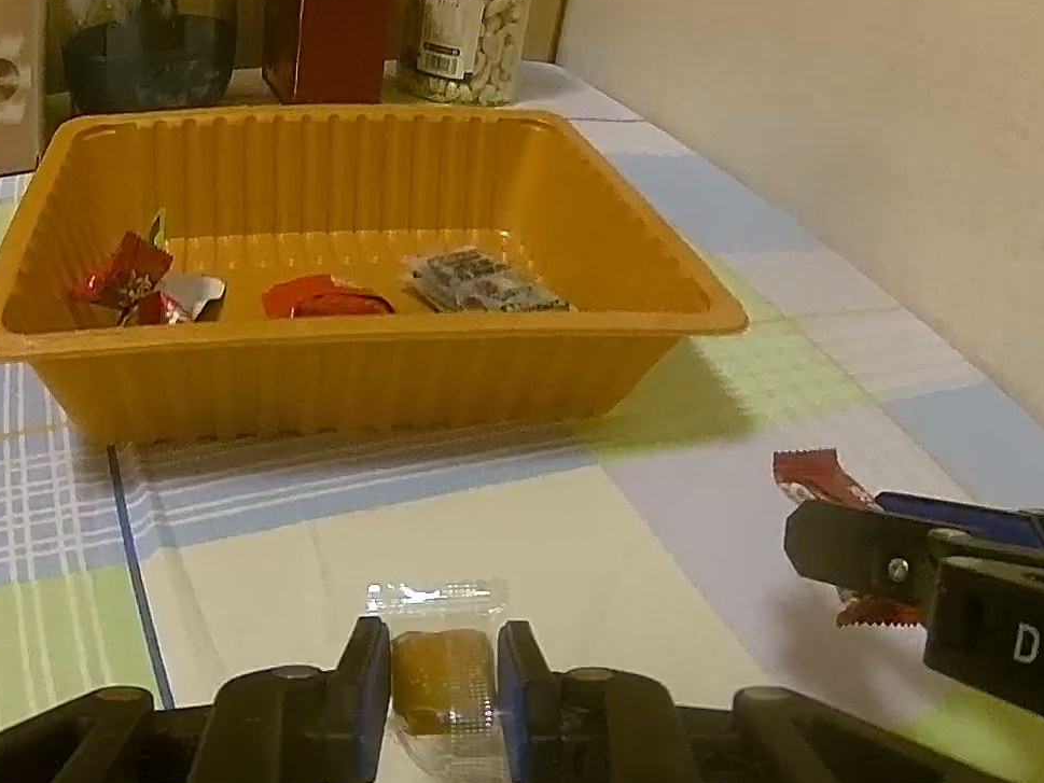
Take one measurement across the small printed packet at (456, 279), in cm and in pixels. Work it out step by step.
Actual size ≈ 5.9 cm
Opposite edges: (411, 279), (539, 279)
Apparent size = 539 - 411 = 128 px
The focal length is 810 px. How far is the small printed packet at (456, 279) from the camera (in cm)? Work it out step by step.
Distance = focal length · actual size / apparent size = 810 · 5.9 / 128 = 37.3 cm
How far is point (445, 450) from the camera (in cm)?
30.8
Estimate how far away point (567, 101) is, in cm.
65.8
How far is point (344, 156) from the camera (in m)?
0.406
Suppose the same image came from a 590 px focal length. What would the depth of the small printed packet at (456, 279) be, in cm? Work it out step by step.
Distance = focal length · actual size / apparent size = 590 · 5.9 / 128 = 27.2 cm
